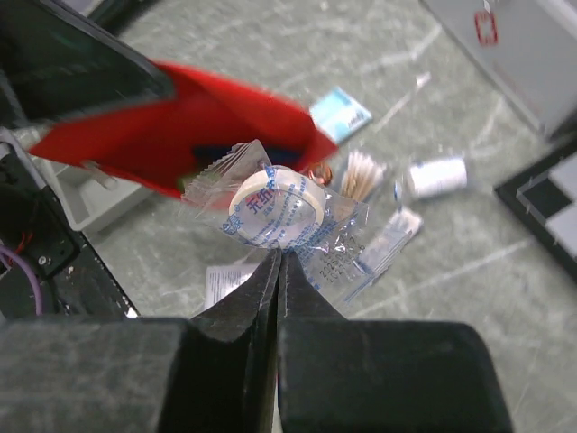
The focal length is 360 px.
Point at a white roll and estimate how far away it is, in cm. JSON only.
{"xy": [429, 179], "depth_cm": 34.6}
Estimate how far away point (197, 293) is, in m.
0.384
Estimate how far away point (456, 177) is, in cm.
34.2
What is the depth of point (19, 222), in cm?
43.2
